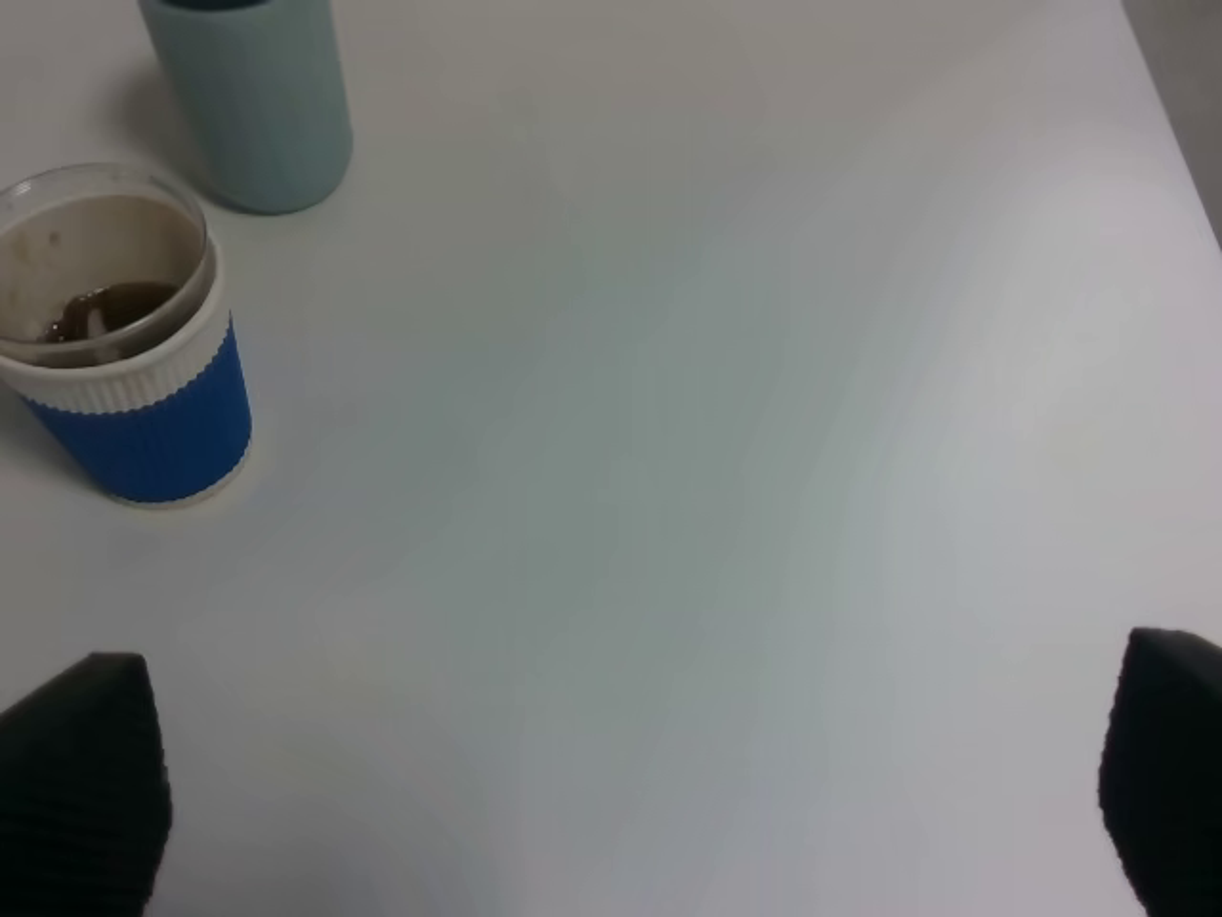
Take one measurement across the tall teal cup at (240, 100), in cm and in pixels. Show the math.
Physical span ~ 5.8 cm
Edge pixels: (184, 111), (342, 83)
Span in pixels = sqrt((342 - 184)**2 + (111 - 83)**2) = 160 px
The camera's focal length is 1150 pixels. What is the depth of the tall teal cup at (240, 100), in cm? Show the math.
Depth = focal length * physical span / span in pixels = 1150 * 5.8 / 160 = 41.7 cm
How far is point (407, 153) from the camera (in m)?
0.503
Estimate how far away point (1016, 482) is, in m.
0.409
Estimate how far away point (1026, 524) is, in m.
0.398
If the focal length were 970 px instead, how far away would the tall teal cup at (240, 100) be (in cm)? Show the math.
Depth = focal length * physical span / span in pixels = 970 * 5.8 / 160 = 35.2 cm
